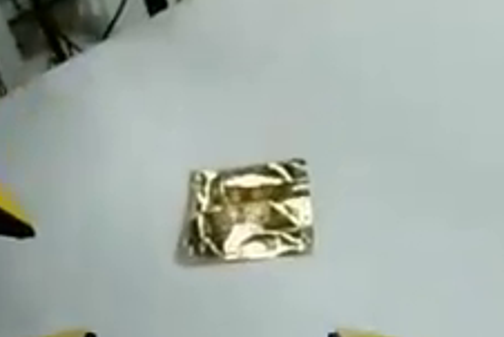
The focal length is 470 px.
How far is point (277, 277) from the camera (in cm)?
20.0
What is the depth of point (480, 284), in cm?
16.9
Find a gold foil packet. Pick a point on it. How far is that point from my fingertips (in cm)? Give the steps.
Where the fingertips would meet: at (252, 320), depth ≈ 12.8 cm
Gold foil packet: at (248, 213), depth ≈ 23.2 cm
Ahead = object depth − fingertip depth = 23.2 − 12.8 = 10.4 cm
Right of the fingertips ≈ 0.6 cm
Down from the fingertips ≈ -1.3 cm
Straight-line distance = √(ahead² + right² + down²) = √(10.4² + 0.6² + (-1.3)²) = 10.5 cm
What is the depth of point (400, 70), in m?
0.30
